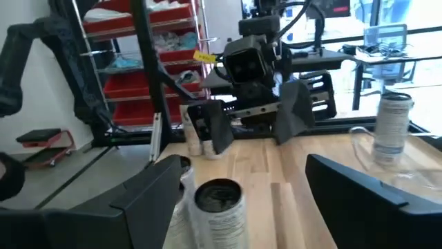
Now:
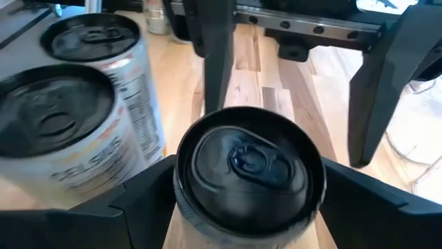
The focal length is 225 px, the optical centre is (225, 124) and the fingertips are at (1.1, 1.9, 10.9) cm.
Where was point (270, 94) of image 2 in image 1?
[276, 187]
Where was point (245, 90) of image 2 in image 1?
[258, 186]
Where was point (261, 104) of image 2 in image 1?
[270, 194]
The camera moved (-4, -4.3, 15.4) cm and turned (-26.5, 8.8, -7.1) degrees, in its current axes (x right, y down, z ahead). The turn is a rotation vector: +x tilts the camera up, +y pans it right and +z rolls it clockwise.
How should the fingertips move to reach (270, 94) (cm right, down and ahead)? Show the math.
Same point in image 1: (276, 187)
Lens distortion: small
With the camera's turn undone = (276, 187) rotated by (26.5, -8.8, 7.1) degrees = (238, 84)
Shift in x = 238 - 270 = -32 px
Pixels from centre = 238 - 225 = 13 px
Depth = (focal length * move right - pixels from centre * move ahead) / shift = (225 * (-4) - 13 * 15.4) / (-32) = (-900 - 200.2) / (-32) = -1100.2 / (-32) = 34.4 cm
Right of the camera = (x - centre x) * depth / focal length = (270 - 225) * 34.4 / 225 = 6.9 cm
Down from the camera = (y - centre y) * depth / focal length = (94 - 124) * 34.4 / 225 = -4.6 cm
From the fingertips = (right, down, depth) - fingertips = (6.9, -4.6, 34.4) - (1.1, 1.9, 10.9) = (5.8, -6.5, 23.5) cm
Would closing now pinch that exact spot? no
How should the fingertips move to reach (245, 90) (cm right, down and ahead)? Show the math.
Same point in image 1: (258, 186)
Lens distortion: small
With the camera's turn undone = (258, 186) rotated by (26.5, -8.8, 7.1) degrees = (221, 81)
Shift in x = 221 - 245 = -24 px
Pixels from centre = 221 - 225 = -4 px
Depth = (focal length * move right - pixels from centre * move ahead) / shift = (225 * (-4) - (-4) * 15.4) / (-24) = (-900 - (-61.6)) / (-24) = -838.4 / (-24) = 34.9 cm
Right of the camera = (x - centre x) * depth / focal length = (245 - 225) * 34.9 / 225 = 3.1 cm
Down from the camera = (y - centre y) * depth / focal length = (90 - 124) * 34.9 / 225 = -5.3 cm
From the fingertips = (right, down, depth) - fingertips = (3.1, -5.3, 34.9) - (1.1, 1.9, 10.9) = (2.0, -7.2, 24.0) cm
Would closing now pinch that exact spot? no
